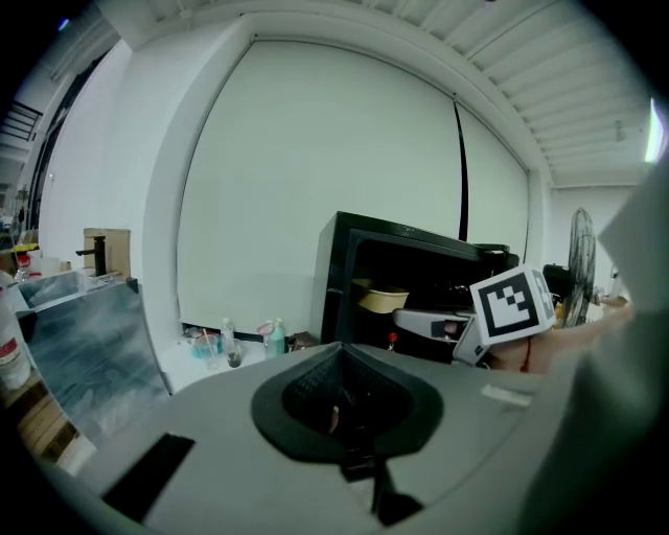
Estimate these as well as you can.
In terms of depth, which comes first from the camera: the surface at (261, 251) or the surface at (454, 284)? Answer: surface at (454, 284)
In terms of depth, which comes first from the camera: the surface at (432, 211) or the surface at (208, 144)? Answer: surface at (208, 144)
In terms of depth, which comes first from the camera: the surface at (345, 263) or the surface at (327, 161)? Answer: surface at (345, 263)
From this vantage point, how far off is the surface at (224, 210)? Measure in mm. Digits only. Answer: 645
